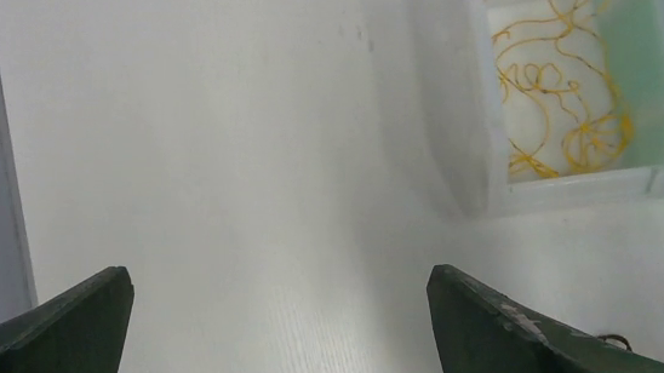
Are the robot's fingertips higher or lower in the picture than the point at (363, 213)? lower
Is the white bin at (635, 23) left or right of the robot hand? right
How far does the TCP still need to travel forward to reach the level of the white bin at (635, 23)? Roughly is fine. 0.23 meters
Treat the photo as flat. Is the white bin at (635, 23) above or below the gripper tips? above
